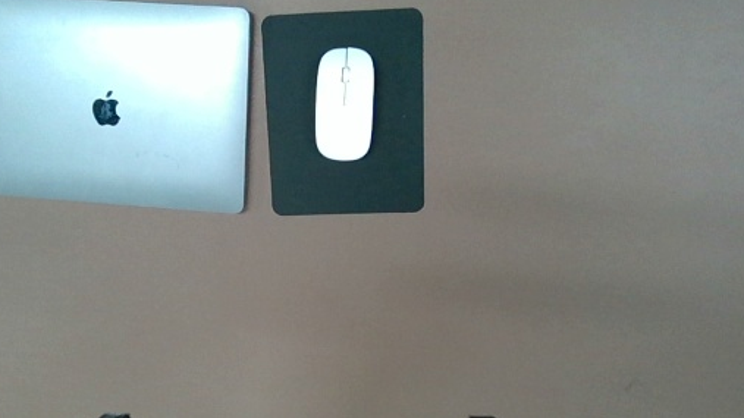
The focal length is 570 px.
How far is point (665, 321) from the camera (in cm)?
62.7
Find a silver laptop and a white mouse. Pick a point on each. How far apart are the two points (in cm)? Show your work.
Silver laptop: pixel (103, 100), depth ≈ 60.4 cm
White mouse: pixel (345, 71), depth ≈ 57.2 cm
Gap in the image plane ≈ 25.9 cm
Depth gap = 60.4 − 57.2 = 3.2 cm
Straight-line distance = √(gap in the image plane² + depth gap²) = √(25.9² + 3.2²) = 26.1 cm
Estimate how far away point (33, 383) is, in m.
0.692
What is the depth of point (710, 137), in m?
0.581
